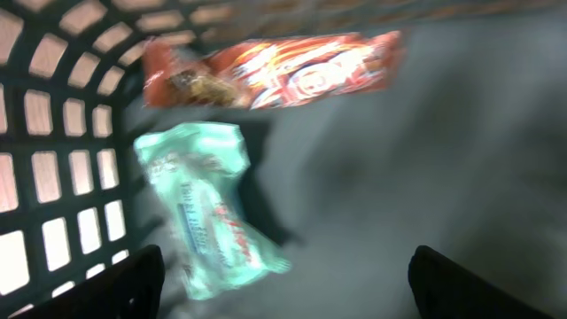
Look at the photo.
What is the depth value of the spot at x=363, y=262? Roughly is fine.
=> It's roughly 22 cm from the lens.
Is a mint packet in the frame? Return a boolean.
=> true
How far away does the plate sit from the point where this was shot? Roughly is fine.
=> I can't spot any plate.
